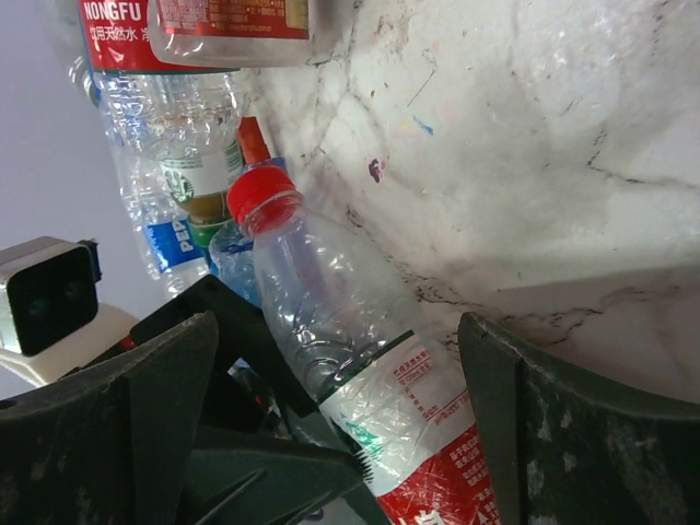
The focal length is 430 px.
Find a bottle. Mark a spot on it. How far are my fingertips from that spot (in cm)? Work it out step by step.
Where the fingertips would meet: at (336, 322), depth ~ 14.9 cm
Bottle: at (351, 334), depth ~ 15.5 cm
Ahead = object depth - fingertip depth = 15.5 - 14.9 = 0.6 cm
Right of the fingertips ~ 0.5 cm
Down from the fingertips ~ 0.5 cm
Total distance = sqrt(ahead**2 + right**2 + down**2) = sqrt(0.6**2 + 0.5**2 + 0.5**2) = 0.9 cm
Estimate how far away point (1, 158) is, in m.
0.67
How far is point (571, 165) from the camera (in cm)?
10.6
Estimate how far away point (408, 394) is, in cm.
13.8
